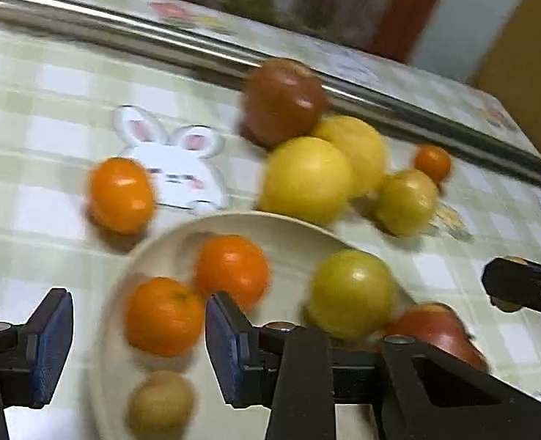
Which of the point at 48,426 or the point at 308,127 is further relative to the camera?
the point at 308,127

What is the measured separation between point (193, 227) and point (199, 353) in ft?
0.203

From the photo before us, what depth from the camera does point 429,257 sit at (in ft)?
1.294

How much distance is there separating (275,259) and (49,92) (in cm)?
17.8

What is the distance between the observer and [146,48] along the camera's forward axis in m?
0.395

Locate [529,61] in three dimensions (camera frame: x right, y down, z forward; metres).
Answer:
(0.397, -0.217, 0.723)

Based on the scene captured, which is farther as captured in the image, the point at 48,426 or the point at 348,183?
the point at 348,183

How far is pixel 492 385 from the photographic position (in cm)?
8.5

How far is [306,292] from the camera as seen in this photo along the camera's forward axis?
29.9 centimetres

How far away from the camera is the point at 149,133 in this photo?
0.343m

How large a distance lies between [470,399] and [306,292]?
0.214 m

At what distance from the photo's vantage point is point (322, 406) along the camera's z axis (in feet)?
0.265

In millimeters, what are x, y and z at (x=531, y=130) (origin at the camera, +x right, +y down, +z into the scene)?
(400, -121, 751)

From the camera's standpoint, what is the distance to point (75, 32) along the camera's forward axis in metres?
0.372

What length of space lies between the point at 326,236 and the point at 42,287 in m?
0.154

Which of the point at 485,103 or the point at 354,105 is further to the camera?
the point at 485,103

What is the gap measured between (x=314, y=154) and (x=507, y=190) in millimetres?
320

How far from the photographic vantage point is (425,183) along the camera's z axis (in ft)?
1.229

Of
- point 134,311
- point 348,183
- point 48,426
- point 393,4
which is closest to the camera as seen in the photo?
point 48,426

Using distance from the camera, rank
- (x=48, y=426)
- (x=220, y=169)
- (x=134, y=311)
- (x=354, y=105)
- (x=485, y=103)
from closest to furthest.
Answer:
(x=48, y=426), (x=134, y=311), (x=220, y=169), (x=354, y=105), (x=485, y=103)

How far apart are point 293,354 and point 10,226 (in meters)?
0.195

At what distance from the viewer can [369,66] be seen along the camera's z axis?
1.997 feet

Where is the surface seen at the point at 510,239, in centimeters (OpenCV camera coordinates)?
(22.4, 2.1, 47.1)
